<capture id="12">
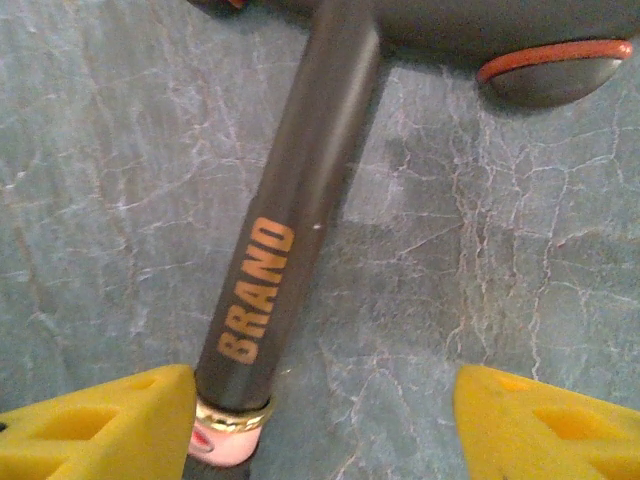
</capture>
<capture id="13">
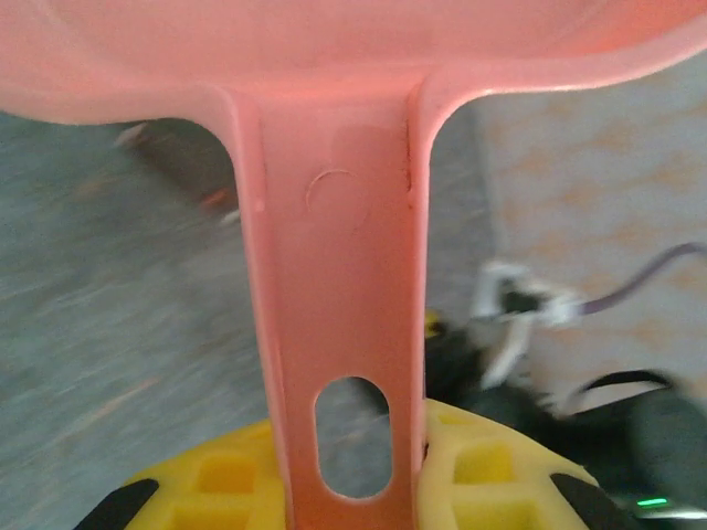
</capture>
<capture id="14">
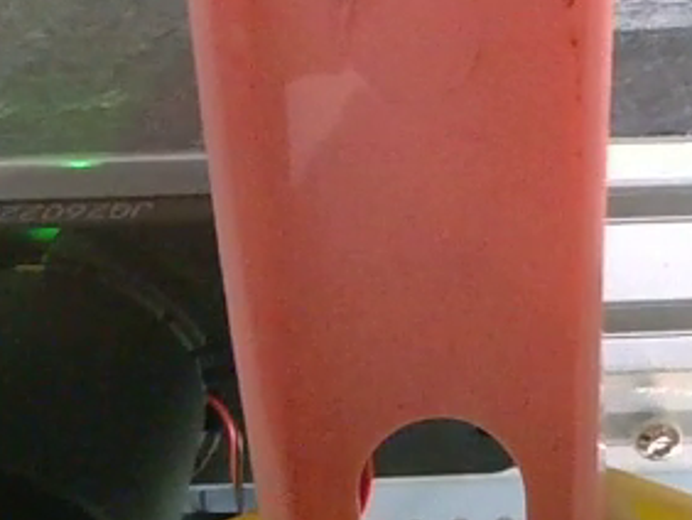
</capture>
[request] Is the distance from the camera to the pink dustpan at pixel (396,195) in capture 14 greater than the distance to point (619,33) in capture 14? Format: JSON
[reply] {"estimate": false}
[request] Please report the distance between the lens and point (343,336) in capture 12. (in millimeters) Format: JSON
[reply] {"estimate_mm": 127}
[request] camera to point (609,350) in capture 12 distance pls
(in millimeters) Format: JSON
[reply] {"estimate_mm": 107}
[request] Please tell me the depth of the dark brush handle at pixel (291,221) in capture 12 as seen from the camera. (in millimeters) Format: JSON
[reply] {"estimate_mm": 102}
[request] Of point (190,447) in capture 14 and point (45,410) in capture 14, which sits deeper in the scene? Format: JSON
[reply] {"estimate": "point (190,447) in capture 14"}
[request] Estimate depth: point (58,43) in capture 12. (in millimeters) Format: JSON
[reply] {"estimate_mm": 135}
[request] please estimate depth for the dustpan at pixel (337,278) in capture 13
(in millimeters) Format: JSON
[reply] {"estimate_mm": 69}
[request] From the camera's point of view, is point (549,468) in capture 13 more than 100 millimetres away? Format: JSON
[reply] {"estimate": false}
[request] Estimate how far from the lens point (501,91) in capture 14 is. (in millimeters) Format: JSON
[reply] {"estimate_mm": 63}
